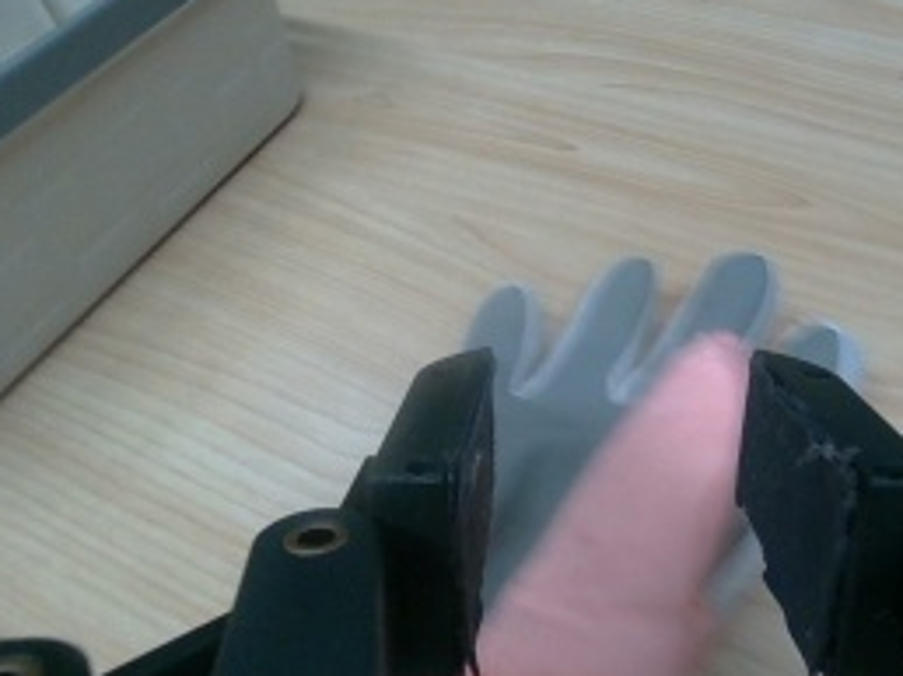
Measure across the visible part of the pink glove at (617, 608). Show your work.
Physical size ≈ 4.2 cm
Edge pixels: (539, 545), (694, 671)
Apparent size = √((694 - 539)² + (671 - 545)²) = 200 px
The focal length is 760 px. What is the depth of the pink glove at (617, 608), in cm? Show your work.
Distance = focal length · physical size / apparent size = 760 · 4.2 / 200 = 16.0 cm
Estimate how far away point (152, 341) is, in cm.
27.4
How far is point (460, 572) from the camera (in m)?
0.08
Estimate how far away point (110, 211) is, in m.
0.27
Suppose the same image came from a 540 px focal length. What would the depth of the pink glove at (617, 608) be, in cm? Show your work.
Distance = focal length · physical size / apparent size = 540 · 4.2 / 200 = 11.3 cm
